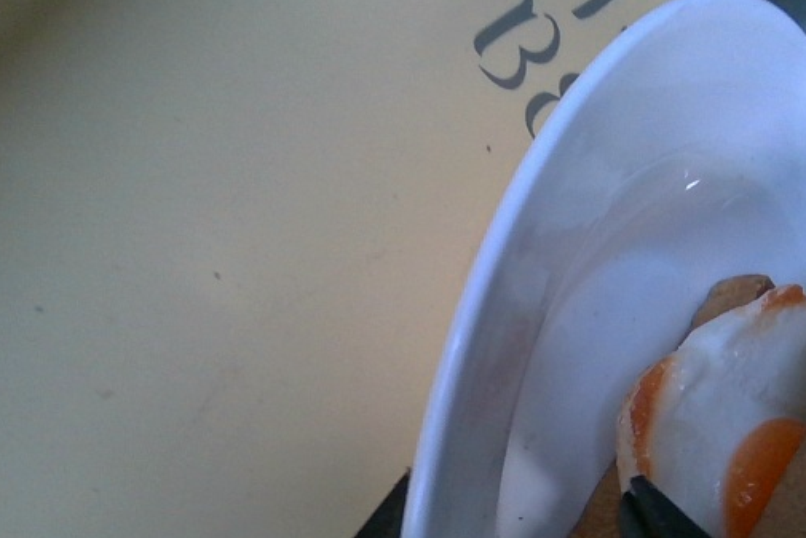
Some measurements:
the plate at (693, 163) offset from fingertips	0.039 meters to the right, 0.038 meters up, 0.060 meters forward.
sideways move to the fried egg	0.041 meters to the right.
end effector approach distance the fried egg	0.027 meters.
